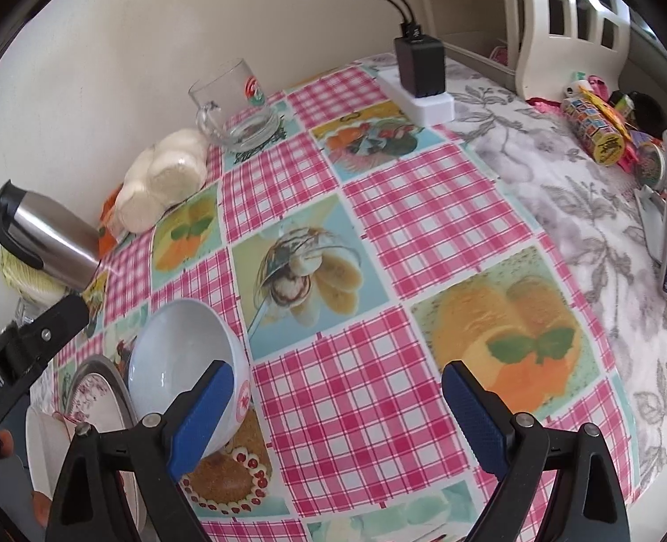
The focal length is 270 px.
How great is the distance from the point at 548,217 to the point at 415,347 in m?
0.16

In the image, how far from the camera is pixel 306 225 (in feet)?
0.78

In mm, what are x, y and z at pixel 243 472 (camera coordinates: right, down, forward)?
(-69, 152, 157)

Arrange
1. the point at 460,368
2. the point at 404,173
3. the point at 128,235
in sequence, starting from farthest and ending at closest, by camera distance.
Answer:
1. the point at 128,235
2. the point at 404,173
3. the point at 460,368

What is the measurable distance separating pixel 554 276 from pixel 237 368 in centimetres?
22.4

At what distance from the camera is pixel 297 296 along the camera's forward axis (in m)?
0.21

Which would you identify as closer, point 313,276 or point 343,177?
point 313,276

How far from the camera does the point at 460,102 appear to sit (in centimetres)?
26.2

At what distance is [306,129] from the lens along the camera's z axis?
1.016 feet

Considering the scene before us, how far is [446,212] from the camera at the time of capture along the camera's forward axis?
0.20m

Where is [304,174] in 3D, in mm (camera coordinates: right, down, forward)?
(-30, -98, 264)

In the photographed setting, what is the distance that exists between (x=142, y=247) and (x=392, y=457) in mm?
379

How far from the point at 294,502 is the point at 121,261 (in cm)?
39.3

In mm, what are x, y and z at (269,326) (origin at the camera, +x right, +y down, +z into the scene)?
(-50, 43, 205)

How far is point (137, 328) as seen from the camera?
255mm

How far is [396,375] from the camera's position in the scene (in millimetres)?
163

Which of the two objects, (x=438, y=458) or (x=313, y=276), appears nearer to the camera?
(x=438, y=458)

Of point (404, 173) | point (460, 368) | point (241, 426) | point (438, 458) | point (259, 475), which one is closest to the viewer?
point (460, 368)

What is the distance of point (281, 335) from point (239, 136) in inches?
10.27

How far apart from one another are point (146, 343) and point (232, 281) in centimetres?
9.6

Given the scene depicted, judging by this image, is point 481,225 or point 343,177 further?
point 343,177

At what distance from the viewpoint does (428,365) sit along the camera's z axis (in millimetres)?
159

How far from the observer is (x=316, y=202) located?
0.24 m
